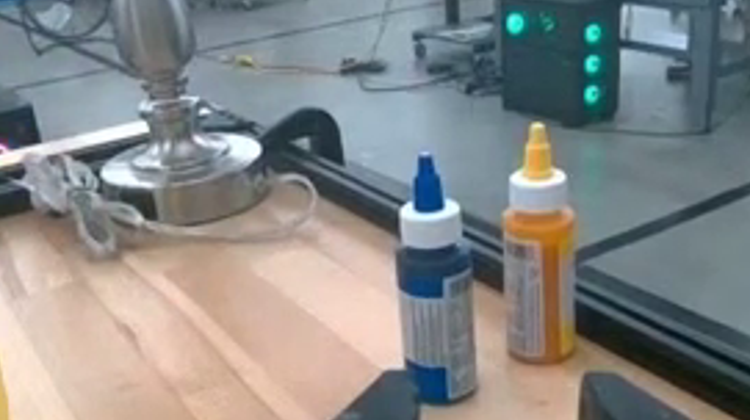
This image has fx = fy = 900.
To centre the orange-yellow bottle at x=538, y=216 in the shot, which way should the camera pan, left or right?
[A] left [B] right
Answer: B
Starting from the centre of the picture, which direction leads away from the orange-yellow bottle at x=538, y=216, right or left?
[A] left [B] right
Answer: A
